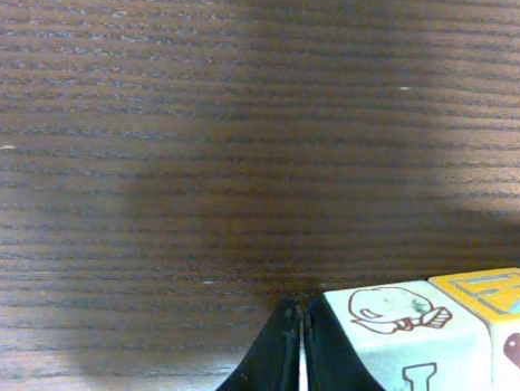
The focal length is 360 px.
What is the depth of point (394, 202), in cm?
10.2
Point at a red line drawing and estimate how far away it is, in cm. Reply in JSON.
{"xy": [420, 373], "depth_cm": 8.1}
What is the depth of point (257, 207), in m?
0.096
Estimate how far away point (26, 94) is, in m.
0.086
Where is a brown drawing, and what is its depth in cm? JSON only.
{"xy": [390, 311], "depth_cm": 9.1}
